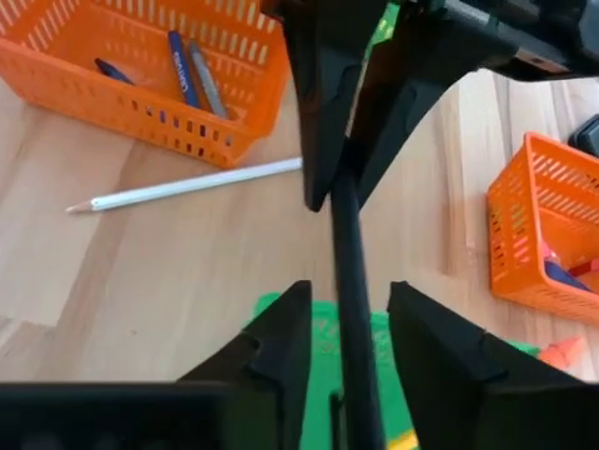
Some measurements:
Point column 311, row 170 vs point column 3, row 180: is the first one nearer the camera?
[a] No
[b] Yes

b

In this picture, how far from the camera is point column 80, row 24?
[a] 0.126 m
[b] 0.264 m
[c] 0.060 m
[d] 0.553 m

b

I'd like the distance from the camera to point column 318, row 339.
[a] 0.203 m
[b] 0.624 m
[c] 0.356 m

a

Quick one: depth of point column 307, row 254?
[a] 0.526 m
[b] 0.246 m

b

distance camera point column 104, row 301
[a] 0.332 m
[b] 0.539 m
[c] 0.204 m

c

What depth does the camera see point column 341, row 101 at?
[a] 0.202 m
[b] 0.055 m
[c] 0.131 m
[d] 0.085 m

c

